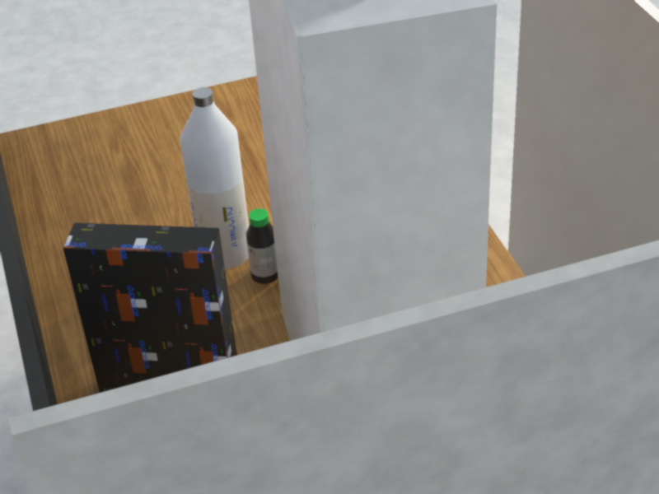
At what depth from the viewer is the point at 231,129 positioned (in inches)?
73.76

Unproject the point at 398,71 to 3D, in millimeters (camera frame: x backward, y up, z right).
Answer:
(-1265, 180, 70)

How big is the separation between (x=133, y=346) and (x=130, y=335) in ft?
0.07

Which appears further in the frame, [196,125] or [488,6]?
[196,125]

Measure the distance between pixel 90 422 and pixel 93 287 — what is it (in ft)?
2.07

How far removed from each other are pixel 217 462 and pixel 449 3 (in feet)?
1.68

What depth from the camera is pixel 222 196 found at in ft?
6.27

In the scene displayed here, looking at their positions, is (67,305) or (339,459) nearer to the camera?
(339,459)

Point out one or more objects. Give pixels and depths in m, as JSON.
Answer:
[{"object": "bottle", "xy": [261, 248], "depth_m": 1.923}]

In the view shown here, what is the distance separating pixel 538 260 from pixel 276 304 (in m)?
1.05

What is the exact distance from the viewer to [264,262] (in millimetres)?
1942

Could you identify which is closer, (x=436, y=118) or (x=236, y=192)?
(x=436, y=118)

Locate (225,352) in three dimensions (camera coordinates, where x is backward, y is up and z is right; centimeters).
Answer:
(-169.2, -14.5, -14.3)

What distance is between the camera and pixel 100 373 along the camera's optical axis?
68.90 inches

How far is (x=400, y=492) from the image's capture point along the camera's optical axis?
1.23 meters

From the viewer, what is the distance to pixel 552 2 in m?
2.42

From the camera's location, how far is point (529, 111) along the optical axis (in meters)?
2.66

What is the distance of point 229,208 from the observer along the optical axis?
6.336ft
